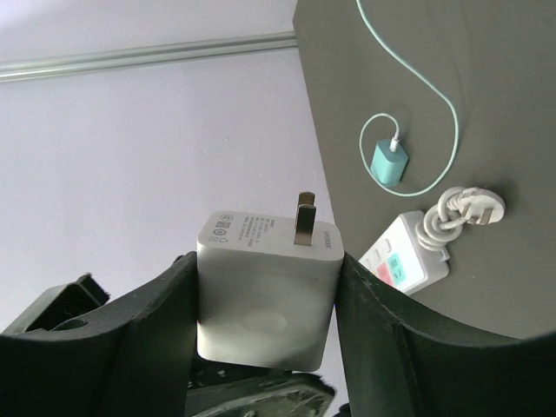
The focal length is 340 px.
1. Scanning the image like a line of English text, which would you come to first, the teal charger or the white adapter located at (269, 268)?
The white adapter.
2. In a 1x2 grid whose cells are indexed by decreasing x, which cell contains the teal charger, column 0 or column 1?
Column 0.
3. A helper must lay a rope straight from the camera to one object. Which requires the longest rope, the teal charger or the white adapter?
The teal charger.
